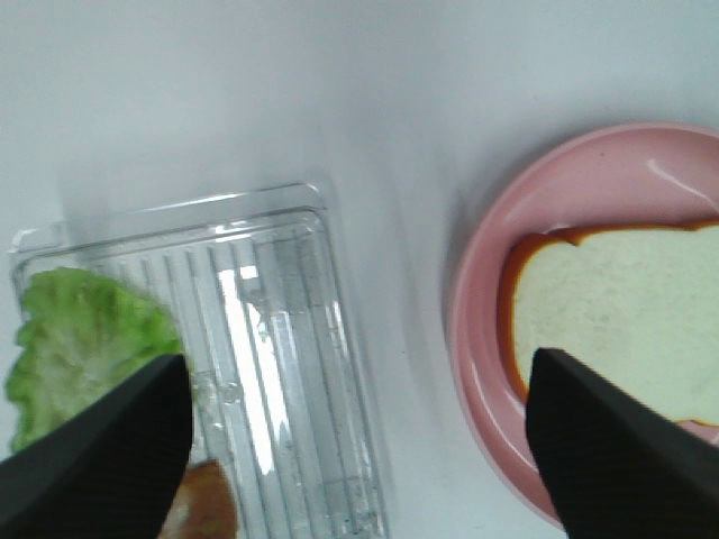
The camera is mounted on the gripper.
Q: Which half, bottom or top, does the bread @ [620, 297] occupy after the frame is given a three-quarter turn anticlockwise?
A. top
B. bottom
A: B. bottom
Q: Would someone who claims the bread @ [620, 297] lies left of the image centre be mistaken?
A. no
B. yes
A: B. yes
